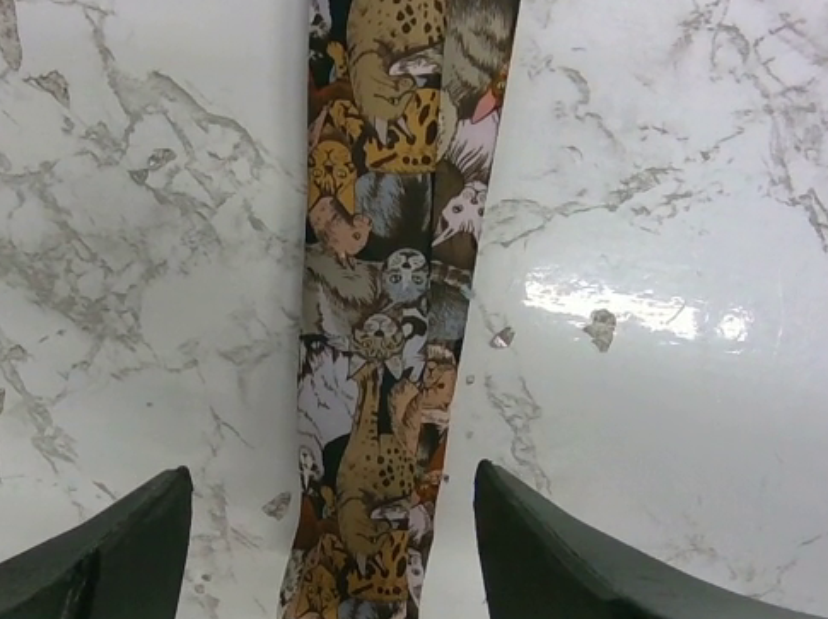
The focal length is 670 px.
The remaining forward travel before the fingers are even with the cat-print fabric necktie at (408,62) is 7 cm.
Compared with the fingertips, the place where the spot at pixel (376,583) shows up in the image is lower.
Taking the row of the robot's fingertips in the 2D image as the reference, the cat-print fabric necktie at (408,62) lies above it.
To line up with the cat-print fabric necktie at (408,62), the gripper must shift right.
